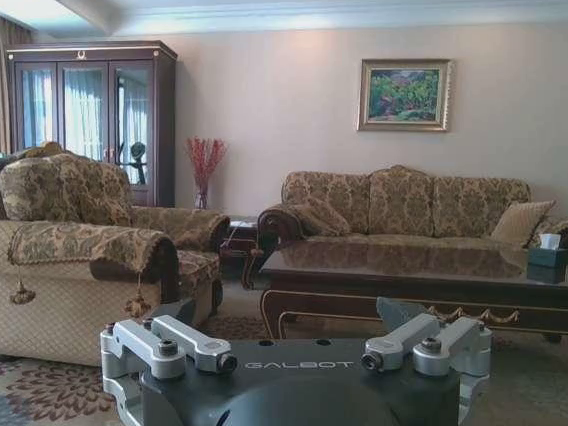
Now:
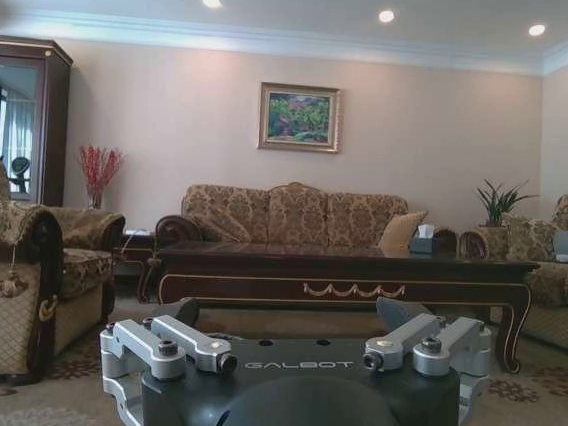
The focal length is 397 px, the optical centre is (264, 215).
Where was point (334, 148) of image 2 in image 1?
[443, 126]
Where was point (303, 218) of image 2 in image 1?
[406, 205]
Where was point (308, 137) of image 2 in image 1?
[413, 115]
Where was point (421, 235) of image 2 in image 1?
[543, 245]
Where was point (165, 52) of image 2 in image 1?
[262, 37]
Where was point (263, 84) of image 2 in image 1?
[364, 61]
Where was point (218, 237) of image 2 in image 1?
[317, 230]
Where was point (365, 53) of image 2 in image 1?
[484, 13]
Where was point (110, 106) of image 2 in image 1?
[212, 96]
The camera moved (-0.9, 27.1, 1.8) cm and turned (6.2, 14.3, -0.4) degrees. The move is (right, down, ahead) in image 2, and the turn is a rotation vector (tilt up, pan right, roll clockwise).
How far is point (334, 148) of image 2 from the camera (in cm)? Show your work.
Match in image 1: (443, 126)
Lens distortion: small
With the camera's turn undone = (443, 126) rotated by (-6.2, -14.3, 0.4) degrees = (332, 176)
Parallax in y = 176 − 148 = 28 px
Pixels from centre = 176 − 215 = -39 px
Depth = (focal length × move down − pixels from centre × move ahead) ÷ parallax = (397 × 27.1 − (-39) × 1.8) ÷ 28 = (10758.7 − (-70.2)) ÷ 28 = 10828.9 ÷ 28 = 386.7 cm
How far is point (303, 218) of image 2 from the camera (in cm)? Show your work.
Match in image 1: (406, 205)
Lens distortion: small
With the camera's turn undone = (406, 205) rotated by (-6.2, -14.3, 0.4) degrees = (301, 248)
Parallax in y = 248 − 218 = 30 px
Pixels from centre = 248 − 215 = 33 px
Depth = (focal length × move down − pixels from centre × move ahead) ÷ parallax = (397 × 27.1 − 33 × 1.8) ÷ 30 = (10758.7 − 59.4) ÷ 30 = 10699.3 ÷ 30 = 356.6 cm
